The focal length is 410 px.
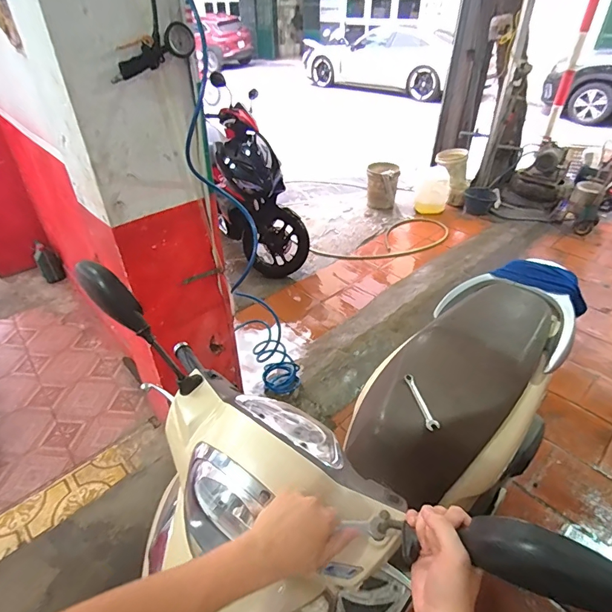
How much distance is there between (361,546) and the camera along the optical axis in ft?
1.739

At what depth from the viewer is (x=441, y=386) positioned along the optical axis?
1.065 metres

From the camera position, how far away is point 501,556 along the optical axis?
15.03 inches

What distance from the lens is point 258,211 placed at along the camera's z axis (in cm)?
275.2

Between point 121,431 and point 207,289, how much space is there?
88.4 centimetres

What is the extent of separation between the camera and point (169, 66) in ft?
3.395

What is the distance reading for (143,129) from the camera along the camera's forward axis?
1074mm

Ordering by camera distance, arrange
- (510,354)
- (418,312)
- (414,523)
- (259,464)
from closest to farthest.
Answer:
(414,523), (259,464), (510,354), (418,312)

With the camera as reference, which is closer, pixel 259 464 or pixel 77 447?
pixel 259 464

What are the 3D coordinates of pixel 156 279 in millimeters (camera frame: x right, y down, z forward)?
(-491, -88, 1333)

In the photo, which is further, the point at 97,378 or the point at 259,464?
the point at 97,378

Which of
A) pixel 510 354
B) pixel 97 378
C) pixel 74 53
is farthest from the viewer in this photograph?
pixel 97 378

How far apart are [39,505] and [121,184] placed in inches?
51.25

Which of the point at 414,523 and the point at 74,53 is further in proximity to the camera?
the point at 74,53

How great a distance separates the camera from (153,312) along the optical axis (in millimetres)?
1393

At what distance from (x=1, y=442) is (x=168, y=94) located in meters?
1.663

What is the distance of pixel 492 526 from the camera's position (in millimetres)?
387

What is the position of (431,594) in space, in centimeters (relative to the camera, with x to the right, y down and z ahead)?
(12.5, 28.6, 40.3)

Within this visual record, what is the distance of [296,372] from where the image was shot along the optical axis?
2003 mm

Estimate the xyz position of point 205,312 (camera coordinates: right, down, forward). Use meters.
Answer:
(-0.376, 0.026, 1.516)

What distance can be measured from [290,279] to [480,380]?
1957 millimetres

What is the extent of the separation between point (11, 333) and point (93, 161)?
1828 mm

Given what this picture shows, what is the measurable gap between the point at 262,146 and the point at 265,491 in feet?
7.936
